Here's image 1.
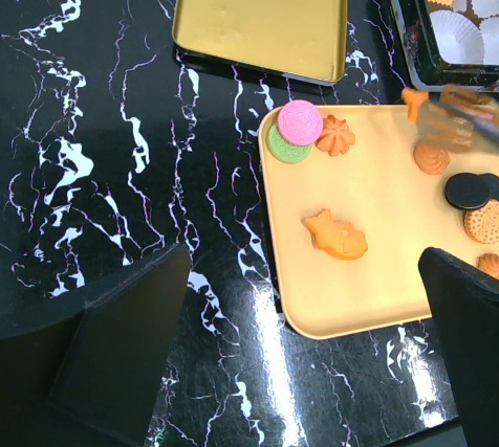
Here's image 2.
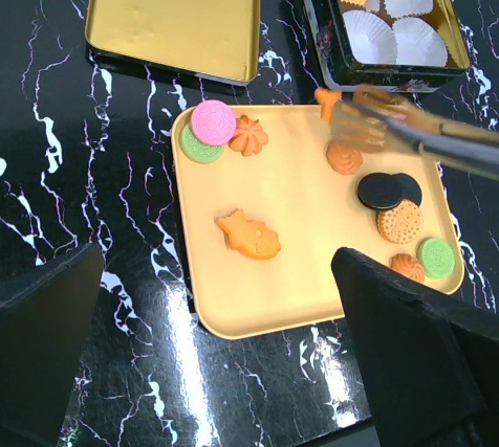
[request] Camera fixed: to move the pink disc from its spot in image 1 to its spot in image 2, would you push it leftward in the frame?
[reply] yes
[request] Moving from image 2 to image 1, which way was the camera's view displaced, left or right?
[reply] left
